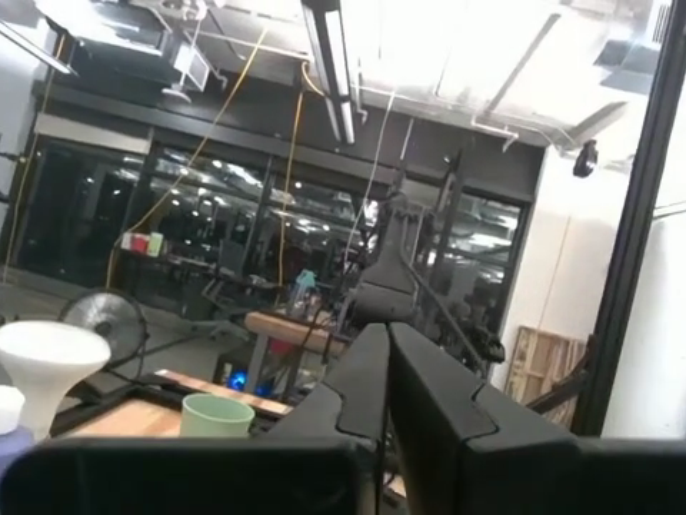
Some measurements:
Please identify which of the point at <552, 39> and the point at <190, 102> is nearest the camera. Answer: point at <552, 39>
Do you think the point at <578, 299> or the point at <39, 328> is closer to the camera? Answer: point at <39, 328>
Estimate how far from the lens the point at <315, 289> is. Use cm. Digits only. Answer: 233
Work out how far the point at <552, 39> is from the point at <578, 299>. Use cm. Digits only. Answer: 249
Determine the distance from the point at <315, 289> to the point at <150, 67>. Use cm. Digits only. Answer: 339
